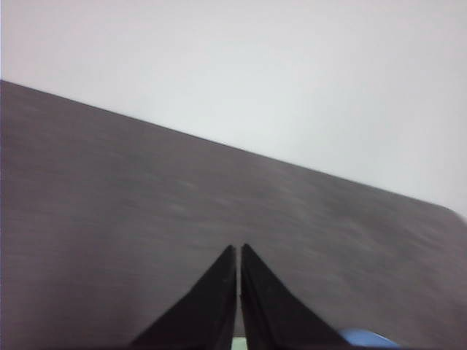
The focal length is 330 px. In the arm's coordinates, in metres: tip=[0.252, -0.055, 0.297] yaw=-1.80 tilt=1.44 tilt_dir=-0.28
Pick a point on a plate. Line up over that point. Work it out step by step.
Plate: at (368, 337)
Where the gripper would land: below the picture
Error right in the picture ≈ 0.298 m
Error up in the picture ≈ 0.210 m
Picture right, in the arm's axes = (cos(yaw), sin(yaw)) = (cos(-1.80), sin(-1.80)) = (-0.227, -0.974)
Picture up, in the arm's axes = (-sin(yaw), cos(yaw)) = (0.974, -0.227)
Move = error right × picture right + error up × picture up = 0.298 × (-0.227, -0.974) + 0.210 × (0.974, -0.227) = (0.137, -0.338) m
Goal = tip + move = (0.252, -0.055) + (0.137, -0.338) = (0.389, -0.393) m
Distance to move = √(0.137² + (-0.338)²) = 0.365 m
Lined up already (within 0.02 m)? 0.365 ≥ 0.02, so no
